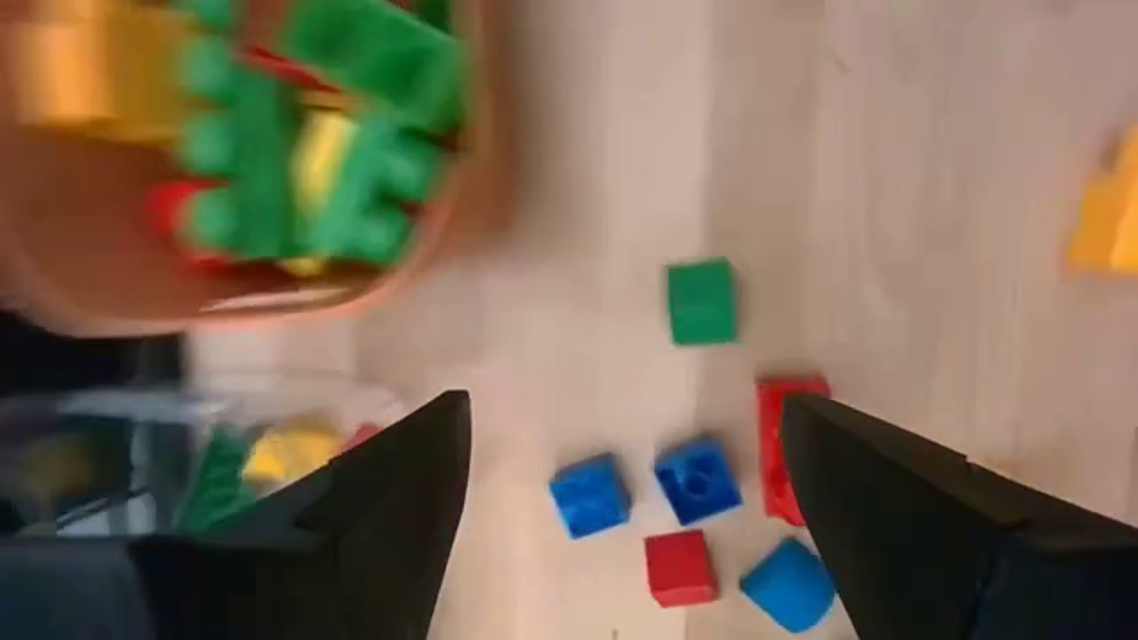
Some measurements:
Rotate this image 180 degrees: would the small blue block near (x=694, y=470) then appear lower than the red block near (x=681, y=575)?
(A) yes
(B) no
A
If the items were listed from top to bottom as they appear in the image, would the small green cube near (x=701, y=283) come after the red block near (x=681, y=575)?
(A) yes
(B) no
B
